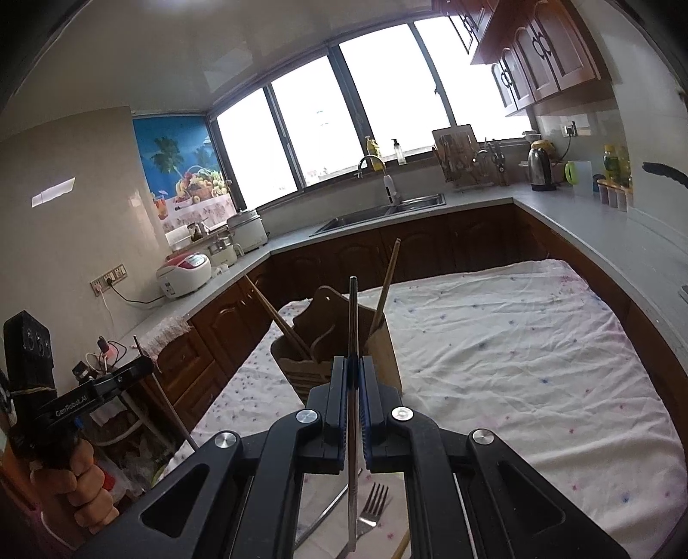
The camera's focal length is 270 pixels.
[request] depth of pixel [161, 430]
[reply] 33.3 inches
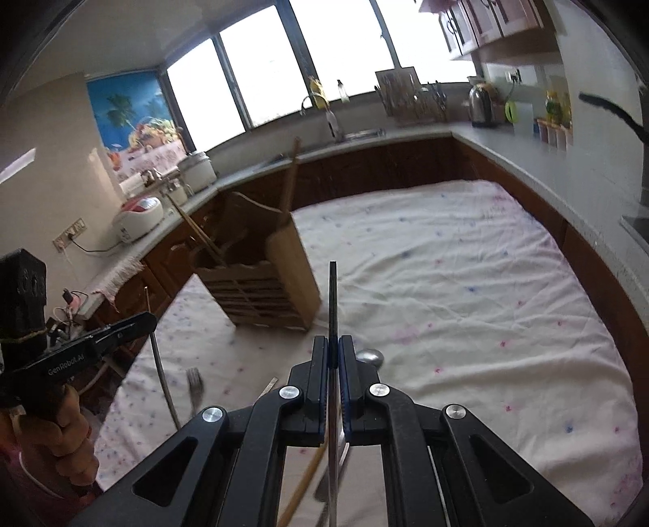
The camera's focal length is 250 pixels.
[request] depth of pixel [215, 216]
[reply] 54.7 inches
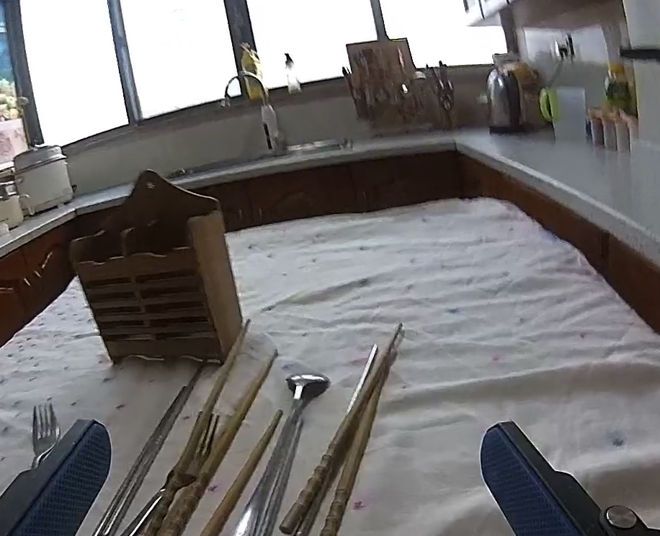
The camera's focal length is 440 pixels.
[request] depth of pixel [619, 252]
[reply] 19.1 inches
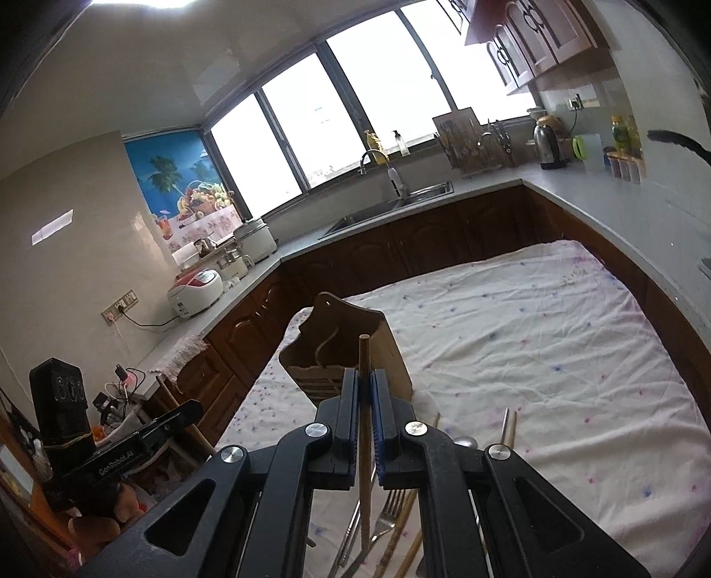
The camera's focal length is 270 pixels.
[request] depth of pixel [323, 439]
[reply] 2.8 inches
